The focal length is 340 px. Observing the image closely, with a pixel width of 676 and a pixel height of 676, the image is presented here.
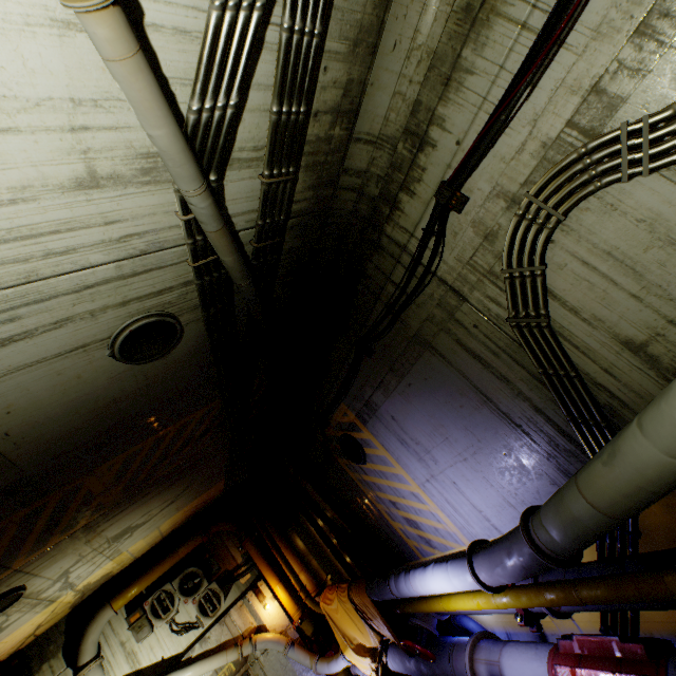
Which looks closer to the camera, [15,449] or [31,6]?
[31,6]

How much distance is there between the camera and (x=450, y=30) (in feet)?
11.1

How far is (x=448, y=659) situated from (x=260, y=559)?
7028mm

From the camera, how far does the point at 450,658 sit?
646cm

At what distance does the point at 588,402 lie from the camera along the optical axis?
12.5ft

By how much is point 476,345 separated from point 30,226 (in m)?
4.77

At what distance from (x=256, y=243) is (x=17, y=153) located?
2259mm

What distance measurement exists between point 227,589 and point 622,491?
496 inches

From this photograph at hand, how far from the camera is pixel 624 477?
2760 mm

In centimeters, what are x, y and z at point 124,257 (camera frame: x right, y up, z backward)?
(-203, 77, -321)

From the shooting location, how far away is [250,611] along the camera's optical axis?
10844 mm

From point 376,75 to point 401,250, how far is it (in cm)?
204

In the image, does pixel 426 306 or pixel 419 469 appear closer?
pixel 426 306

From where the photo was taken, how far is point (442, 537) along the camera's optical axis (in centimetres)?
698

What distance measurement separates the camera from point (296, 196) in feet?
13.9

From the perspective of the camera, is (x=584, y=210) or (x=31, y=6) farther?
(x=584, y=210)

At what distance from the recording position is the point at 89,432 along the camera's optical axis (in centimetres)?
469

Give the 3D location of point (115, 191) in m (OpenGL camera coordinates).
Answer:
(-1.81, 1.19, -2.75)

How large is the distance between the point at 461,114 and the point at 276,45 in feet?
6.54

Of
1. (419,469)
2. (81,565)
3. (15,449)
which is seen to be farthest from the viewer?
(81,565)

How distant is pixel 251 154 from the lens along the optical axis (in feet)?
11.1

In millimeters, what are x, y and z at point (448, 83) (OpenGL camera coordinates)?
(1167, 2686, -3574)

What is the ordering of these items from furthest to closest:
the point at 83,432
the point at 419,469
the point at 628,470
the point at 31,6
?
1. the point at 419,469
2. the point at 83,432
3. the point at 628,470
4. the point at 31,6
